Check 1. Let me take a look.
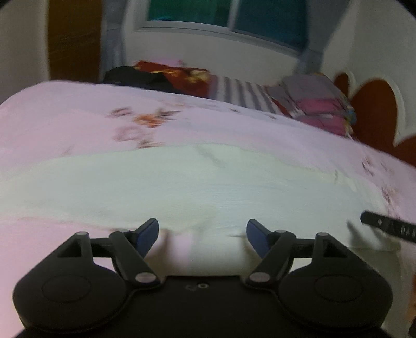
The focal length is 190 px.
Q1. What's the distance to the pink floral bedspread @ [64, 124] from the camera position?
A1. The depth is 11.2 inches.

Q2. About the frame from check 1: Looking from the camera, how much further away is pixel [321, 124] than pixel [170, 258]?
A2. 36.4 inches farther.

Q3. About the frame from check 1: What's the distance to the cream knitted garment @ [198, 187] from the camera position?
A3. Close to 9.6 inches.

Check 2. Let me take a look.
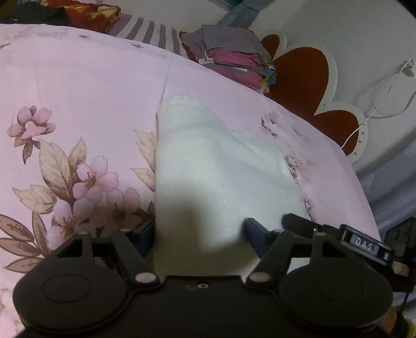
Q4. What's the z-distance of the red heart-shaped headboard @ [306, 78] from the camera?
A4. I'd say 41.2 inches.

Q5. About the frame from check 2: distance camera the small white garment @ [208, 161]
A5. Somewhere near 6.4 inches.

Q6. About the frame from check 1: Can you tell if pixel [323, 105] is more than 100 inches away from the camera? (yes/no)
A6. No

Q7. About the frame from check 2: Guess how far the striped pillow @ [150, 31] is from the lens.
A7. 40.0 inches, roughly.

